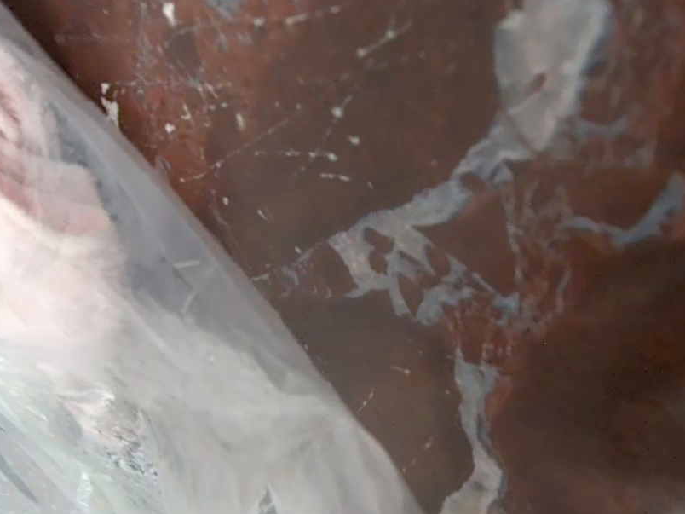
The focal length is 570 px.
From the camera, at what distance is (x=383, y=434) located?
0.145 meters

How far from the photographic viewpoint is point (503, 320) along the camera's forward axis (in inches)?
3.84

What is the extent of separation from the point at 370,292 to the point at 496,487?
48 millimetres

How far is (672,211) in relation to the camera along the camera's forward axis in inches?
2.69

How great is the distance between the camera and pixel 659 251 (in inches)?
2.83

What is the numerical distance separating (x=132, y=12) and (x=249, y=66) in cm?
3.9

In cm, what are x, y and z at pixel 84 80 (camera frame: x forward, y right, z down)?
(16.7, -7.1, -4.6)

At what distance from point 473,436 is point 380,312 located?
3.1 centimetres

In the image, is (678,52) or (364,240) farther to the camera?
(364,240)

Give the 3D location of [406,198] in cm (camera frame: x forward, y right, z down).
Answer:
(10.0, 1.2, -1.0)

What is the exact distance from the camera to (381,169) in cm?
10.1

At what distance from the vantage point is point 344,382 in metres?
0.147

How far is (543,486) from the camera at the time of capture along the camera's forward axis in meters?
0.111

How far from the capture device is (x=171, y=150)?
15.2cm

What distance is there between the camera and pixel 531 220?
3.30 inches

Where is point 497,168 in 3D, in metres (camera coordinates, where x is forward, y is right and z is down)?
(0.084, 0.023, -0.012)

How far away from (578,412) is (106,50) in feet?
0.444

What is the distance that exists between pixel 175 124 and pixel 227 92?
0.027 metres

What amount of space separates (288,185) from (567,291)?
6.2 cm
